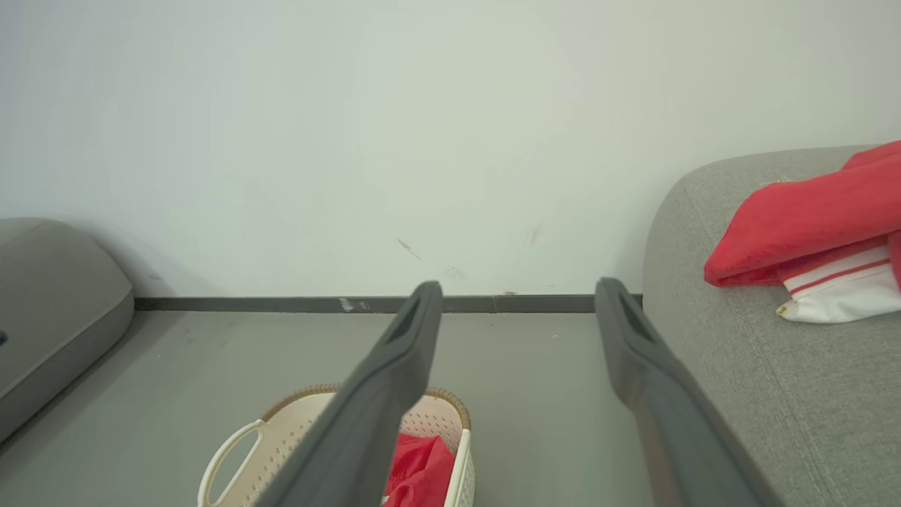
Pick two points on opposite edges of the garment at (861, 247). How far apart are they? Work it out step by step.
Real size ≈ 9.4 cm
Edges: (845, 164), (874, 314)
Size in the image = √((874 - 845)² + (314 - 164)²) = 153 px
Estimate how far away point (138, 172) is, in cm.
77.0
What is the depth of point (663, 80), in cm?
49.9
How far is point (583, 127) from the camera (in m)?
0.56
